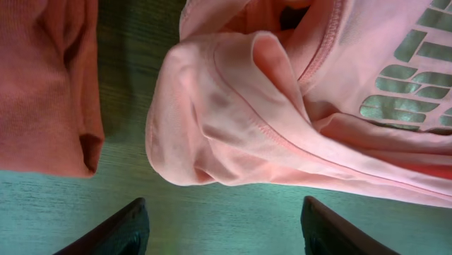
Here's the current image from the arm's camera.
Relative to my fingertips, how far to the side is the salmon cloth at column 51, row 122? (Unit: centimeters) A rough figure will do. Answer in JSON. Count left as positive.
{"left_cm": 9}
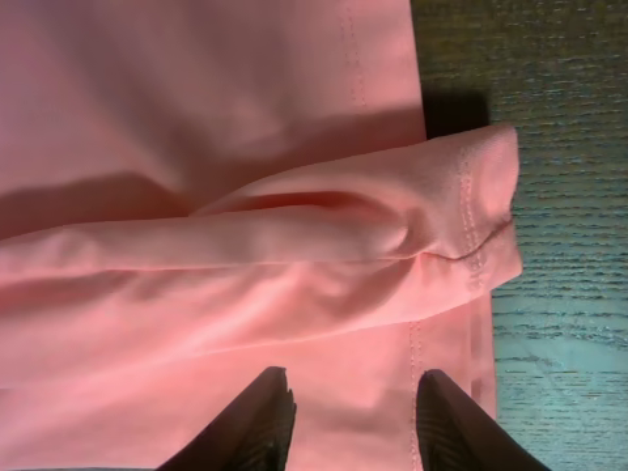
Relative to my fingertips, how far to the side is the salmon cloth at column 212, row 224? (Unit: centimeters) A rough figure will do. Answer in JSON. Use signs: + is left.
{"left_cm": 4}
